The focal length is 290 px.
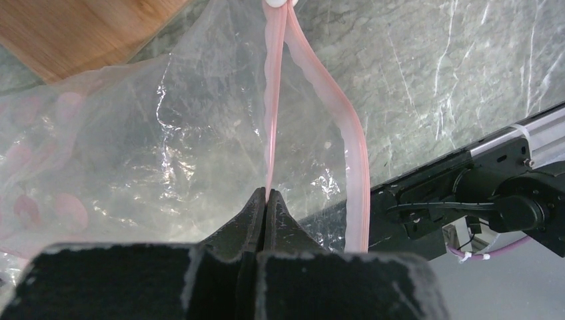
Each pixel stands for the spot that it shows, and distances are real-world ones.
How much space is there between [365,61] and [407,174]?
0.494 ft

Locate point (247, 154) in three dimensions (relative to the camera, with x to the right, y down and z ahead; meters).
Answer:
(-0.038, -0.008, 0.319)

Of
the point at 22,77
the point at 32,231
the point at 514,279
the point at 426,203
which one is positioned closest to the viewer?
the point at 22,77

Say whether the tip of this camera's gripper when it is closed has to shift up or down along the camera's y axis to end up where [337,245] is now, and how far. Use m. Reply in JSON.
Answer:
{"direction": "down", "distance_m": 0.087}

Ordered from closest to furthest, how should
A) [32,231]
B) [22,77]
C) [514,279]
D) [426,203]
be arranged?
[22,77], [32,231], [426,203], [514,279]

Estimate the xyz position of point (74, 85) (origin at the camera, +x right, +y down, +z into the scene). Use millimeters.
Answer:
(-191, -71, 262)

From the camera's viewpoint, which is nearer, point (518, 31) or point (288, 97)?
point (288, 97)

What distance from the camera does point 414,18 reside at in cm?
33.1

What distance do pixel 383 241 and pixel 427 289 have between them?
36.7 cm

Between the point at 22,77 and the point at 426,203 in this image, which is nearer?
the point at 22,77

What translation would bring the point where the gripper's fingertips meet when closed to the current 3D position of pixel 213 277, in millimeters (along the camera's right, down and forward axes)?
(-4, -1, -108)

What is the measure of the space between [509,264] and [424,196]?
7.98 inches

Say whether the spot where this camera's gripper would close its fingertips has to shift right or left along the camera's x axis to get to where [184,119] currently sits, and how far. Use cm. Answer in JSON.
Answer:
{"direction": "left", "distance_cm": 9.5}

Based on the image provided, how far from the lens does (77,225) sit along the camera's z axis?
0.296 metres

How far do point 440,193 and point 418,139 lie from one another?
0.076 m

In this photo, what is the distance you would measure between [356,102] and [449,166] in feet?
0.512

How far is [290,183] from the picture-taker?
0.335 metres

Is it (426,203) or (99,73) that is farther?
(426,203)

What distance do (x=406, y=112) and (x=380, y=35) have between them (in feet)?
0.312

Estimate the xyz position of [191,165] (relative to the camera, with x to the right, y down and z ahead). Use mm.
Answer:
(-97, 4, 309)

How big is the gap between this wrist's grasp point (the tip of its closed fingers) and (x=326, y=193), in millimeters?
208

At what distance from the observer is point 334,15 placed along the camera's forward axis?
1.024ft

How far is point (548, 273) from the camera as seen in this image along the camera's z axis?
445mm

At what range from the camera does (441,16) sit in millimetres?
337

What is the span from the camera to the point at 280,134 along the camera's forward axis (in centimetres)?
32.2

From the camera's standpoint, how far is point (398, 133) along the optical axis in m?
0.352

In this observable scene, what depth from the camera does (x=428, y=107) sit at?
0.354 metres
